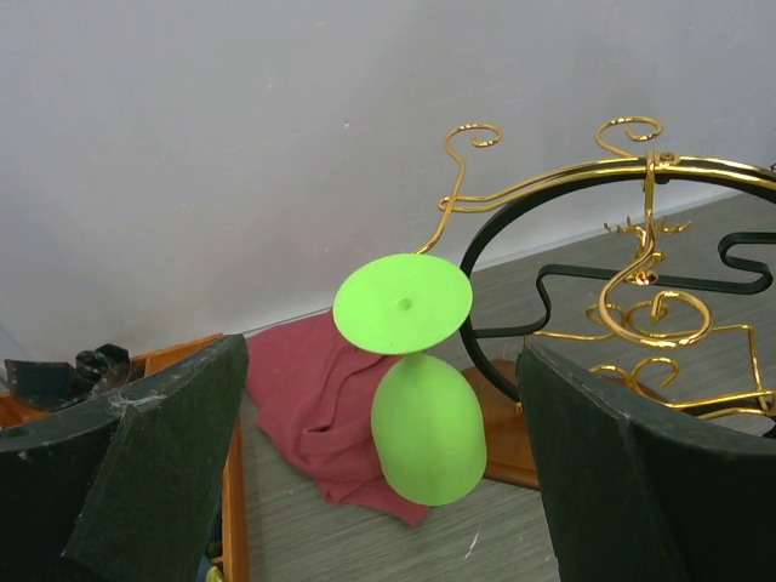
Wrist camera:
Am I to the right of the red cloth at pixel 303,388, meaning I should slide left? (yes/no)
Yes
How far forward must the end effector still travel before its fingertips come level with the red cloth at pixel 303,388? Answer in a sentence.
Ignoring sideways offset, the red cloth at pixel 303,388 is ahead of the fingertips along the approach axis by 16.3 cm.
